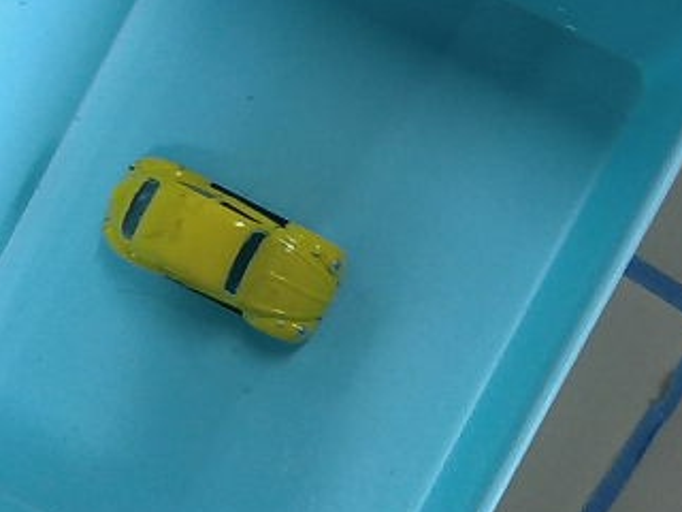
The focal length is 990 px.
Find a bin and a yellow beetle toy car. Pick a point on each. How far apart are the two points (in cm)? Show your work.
Bin: at (544, 267), depth ≈ 43.4 cm
Yellow beetle toy car: at (224, 252), depth ≈ 41.1 cm
Offset across the image ≈ 13.8 cm
Depth offset = 43.4 - 41.1 = 2.3 cm
Straight-line distance = √(offset across the image² + depth offset²) = √(13.8² + 2.3²) = 14.0 cm
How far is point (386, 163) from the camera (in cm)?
43.7
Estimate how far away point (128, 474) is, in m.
0.444
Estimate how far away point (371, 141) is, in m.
0.437
